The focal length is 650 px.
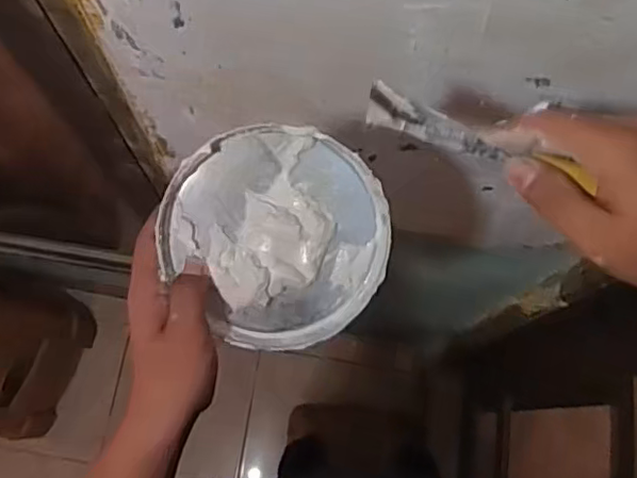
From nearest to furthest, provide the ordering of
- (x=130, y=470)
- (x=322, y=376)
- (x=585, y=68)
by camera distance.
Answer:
(x=130, y=470) → (x=585, y=68) → (x=322, y=376)

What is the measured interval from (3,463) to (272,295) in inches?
67.66

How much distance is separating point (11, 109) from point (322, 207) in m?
1.23

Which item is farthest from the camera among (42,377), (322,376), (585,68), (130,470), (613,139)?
(322,376)

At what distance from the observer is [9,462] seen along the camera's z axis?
181.9cm

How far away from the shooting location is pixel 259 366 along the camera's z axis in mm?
1866

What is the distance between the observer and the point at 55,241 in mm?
1664

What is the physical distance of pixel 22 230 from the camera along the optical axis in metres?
1.69

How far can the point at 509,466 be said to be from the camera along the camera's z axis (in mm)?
1385

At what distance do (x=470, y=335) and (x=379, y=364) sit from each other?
320 millimetres

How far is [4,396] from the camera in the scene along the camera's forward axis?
61.90 inches

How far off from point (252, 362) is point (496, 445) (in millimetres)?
699

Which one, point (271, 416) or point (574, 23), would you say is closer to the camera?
point (574, 23)

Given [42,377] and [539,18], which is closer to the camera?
[539,18]

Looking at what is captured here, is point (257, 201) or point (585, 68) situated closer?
point (257, 201)

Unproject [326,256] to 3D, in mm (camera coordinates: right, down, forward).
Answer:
(5, 11, 449)

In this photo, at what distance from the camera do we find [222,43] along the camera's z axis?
0.52m

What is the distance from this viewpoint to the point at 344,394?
1.77m

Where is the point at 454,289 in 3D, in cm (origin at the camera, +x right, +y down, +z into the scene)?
(30.3, 11.1, 149.3)

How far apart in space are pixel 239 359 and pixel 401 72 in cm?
144.7

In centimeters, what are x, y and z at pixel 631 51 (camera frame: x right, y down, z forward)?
(21.9, -13.2, 46.3)

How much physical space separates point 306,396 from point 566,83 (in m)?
1.44

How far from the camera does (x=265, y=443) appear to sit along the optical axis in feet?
6.04
